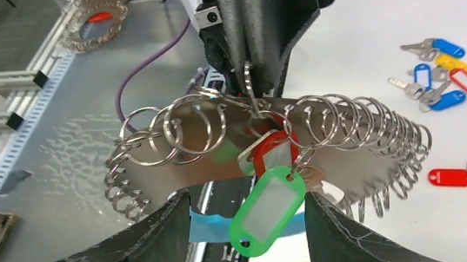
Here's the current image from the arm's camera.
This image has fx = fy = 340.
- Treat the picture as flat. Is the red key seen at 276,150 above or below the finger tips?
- above
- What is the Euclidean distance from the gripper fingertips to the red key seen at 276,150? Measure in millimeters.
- 25 millimeters
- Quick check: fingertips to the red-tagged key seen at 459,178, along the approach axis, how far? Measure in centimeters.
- 15.3 centimeters
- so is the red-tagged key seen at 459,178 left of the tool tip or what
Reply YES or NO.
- NO
